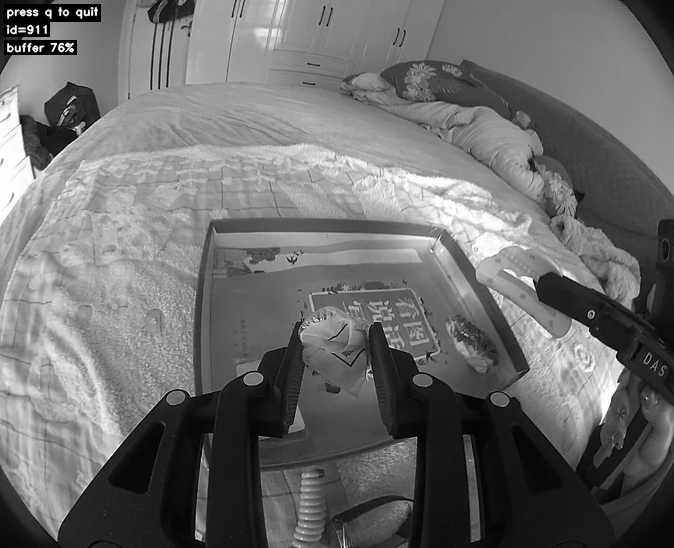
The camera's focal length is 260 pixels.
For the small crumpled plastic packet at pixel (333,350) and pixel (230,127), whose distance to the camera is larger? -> pixel (230,127)
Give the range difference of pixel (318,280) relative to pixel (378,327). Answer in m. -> 0.153
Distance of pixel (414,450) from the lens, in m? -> 0.168
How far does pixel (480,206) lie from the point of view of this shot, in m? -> 0.527
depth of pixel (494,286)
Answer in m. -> 0.145
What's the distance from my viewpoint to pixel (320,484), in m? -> 0.129
